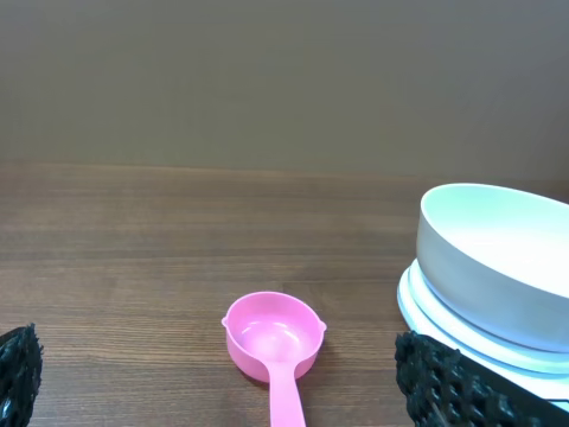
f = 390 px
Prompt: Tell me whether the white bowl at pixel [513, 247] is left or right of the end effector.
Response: Right

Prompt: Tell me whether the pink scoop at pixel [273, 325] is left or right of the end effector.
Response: Right

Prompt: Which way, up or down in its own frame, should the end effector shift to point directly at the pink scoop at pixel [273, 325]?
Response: Down

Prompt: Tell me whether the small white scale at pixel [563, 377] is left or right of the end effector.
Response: Right

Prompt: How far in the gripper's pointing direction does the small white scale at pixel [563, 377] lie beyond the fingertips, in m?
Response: 0.123 meters

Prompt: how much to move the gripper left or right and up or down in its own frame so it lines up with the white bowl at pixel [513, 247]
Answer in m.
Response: 0.271 meters right, 0.116 meters down

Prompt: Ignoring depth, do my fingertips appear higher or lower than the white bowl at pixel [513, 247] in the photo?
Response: Lower

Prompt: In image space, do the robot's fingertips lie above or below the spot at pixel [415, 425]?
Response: Above

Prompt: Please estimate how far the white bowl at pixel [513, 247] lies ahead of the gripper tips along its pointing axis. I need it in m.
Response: 0.241 meters

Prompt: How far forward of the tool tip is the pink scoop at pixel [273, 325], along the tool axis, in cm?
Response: 17.5 centimeters

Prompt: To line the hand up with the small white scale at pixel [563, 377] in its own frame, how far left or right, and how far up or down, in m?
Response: 0.240 meters right, 0.153 meters down

